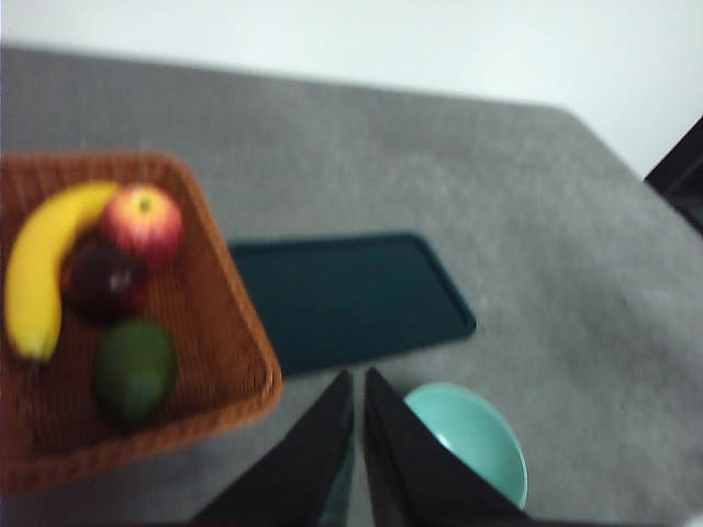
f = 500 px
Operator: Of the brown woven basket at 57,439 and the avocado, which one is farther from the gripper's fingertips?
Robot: brown woven basket
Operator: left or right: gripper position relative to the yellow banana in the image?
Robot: right
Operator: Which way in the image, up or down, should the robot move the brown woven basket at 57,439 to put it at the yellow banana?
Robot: up
